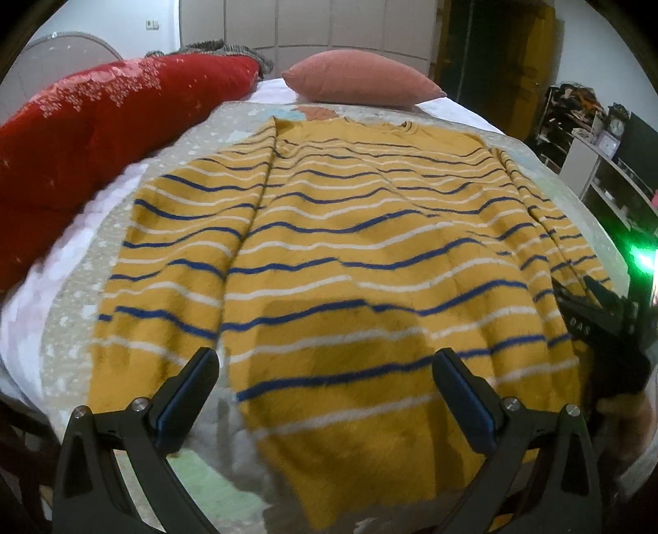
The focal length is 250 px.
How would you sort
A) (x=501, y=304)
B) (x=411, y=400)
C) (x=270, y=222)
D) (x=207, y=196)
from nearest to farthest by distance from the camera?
(x=411, y=400) → (x=501, y=304) → (x=270, y=222) → (x=207, y=196)

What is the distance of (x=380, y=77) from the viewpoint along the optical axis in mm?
473

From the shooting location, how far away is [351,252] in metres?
0.18

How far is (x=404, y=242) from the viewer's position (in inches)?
6.97

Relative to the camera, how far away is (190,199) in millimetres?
218

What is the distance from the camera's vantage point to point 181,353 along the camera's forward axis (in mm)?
116

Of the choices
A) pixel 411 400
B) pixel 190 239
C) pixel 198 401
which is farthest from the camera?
pixel 190 239

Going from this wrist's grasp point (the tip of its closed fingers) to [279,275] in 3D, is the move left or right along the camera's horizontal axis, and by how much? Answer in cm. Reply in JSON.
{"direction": "left", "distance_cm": 2.9}

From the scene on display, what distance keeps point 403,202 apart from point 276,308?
0.441 feet

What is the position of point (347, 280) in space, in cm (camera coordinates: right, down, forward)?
(1.2, 0.3, 15.1)

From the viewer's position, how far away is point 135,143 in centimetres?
29.3

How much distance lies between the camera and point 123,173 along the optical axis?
0.985ft

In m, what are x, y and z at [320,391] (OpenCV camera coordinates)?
(-0.003, 0.053, 0.106)

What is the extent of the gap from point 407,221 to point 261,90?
3.199 ft

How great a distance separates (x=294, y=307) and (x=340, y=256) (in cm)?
5.3

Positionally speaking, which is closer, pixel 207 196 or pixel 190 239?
pixel 190 239

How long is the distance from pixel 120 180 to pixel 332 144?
34.4 centimetres

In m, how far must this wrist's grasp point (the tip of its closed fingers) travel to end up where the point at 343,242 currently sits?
0.08

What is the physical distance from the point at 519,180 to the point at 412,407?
323 mm

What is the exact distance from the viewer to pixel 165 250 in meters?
0.17

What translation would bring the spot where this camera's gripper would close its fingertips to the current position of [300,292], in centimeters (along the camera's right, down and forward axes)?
(-1.5, -2.4, 1.5)

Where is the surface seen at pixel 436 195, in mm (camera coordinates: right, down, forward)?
(119, -86, 245)

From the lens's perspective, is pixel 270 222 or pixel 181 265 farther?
pixel 270 222

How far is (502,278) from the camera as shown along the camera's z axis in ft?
0.46

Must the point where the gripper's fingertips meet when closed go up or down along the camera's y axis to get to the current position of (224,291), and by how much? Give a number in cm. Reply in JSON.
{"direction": "up", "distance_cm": 2.4}

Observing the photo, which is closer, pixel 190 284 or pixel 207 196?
pixel 190 284

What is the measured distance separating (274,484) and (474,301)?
159 millimetres
